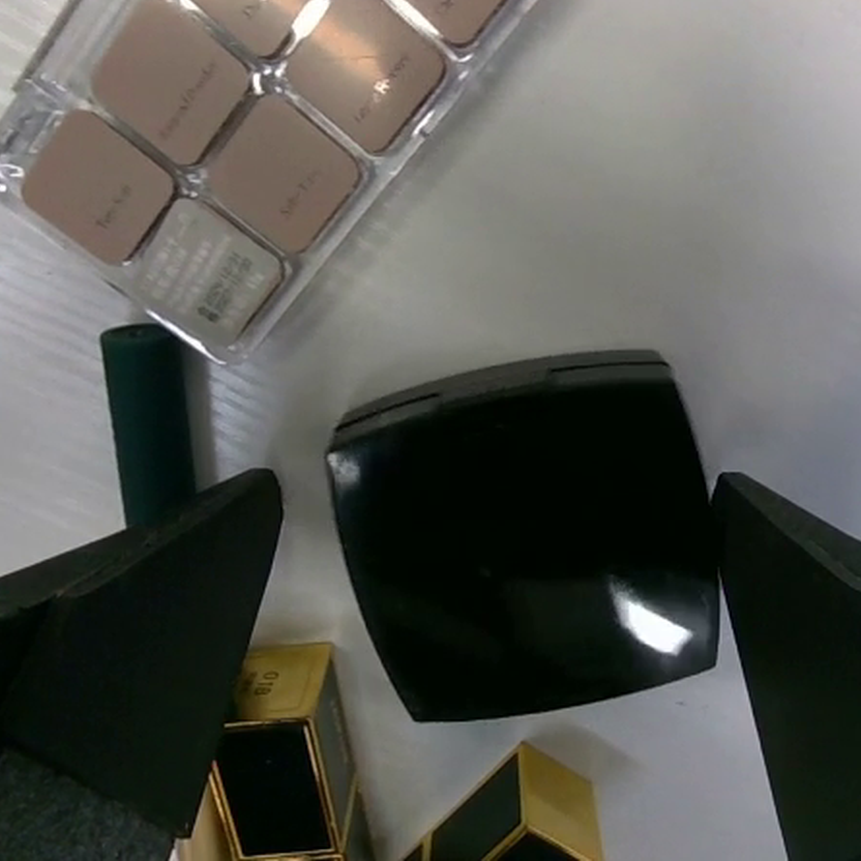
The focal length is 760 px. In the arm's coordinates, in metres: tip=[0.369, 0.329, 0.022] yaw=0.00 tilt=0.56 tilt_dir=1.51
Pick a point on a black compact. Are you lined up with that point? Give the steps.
Black compact: at (525, 517)
Going straight down, the gripper lands at: (492, 488)
Offset right in the image: about 0.005 m
Offset up in the image: about 0.002 m
Image right, in the arm's axes = (cos(yaw), sin(yaw)) = (cos(0.00), sin(0.00)) = (1.000, 0.000)
Image up, in the arm's axes = (-sin(yaw), cos(yaw)) = (0.000, 1.000)
Move = offset right * image right + offset up * image up = 0.005 * (1.000, 0.000) + 0.002 * (0.000, 1.000) = (0.005, 0.002) m
Target = tip + move = (0.369, 0.329) + (0.005, 0.002) = (0.374, 0.331) m
Distance to move = sqrt(0.005^2 + 0.002^2) = 0.005 m
Lined up (within 0.02 m)? 0.005 < 0.02, so yes
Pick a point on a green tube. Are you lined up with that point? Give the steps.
Green tube: at (146, 382)
Going straight down, the gripper lands at: (492, 488)
Offset right in the image: about -0.061 m
Offset up in the image: about 0.025 m
Image right, in the arm's axes = (cos(yaw), sin(yaw)) = (cos(0.00), sin(0.00)) = (1.000, 0.000)
Image up, in the arm's axes = (-sin(yaw), cos(yaw)) = (0.000, 1.000)
Move = offset right * image right + offset up * image up = -0.061 * (1.000, 0.000) + 0.025 * (0.000, 1.000) = (-0.061, 0.025) m
Target = tip + move = (0.369, 0.329) + (-0.061, 0.025) = (0.308, 0.354) m
Distance to move = sqrt((-0.061)^2 + 0.025^2) = 0.066 m
Lined up (within 0.02 m)? 0.066 >= 0.02, so no
